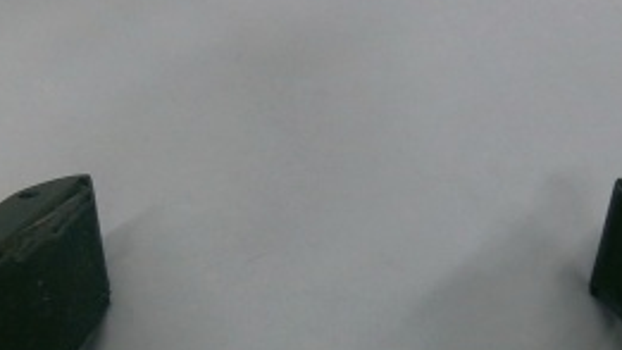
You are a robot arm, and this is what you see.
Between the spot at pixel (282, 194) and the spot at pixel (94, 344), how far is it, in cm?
approx. 4.5 cm

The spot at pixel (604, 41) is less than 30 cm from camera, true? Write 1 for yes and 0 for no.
1

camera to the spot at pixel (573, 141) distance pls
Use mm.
approx. 112 mm

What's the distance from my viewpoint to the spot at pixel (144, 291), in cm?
approx. 9.6 cm

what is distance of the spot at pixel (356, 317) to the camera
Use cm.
approx. 9.4 cm

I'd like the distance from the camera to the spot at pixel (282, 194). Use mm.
approx. 106 mm

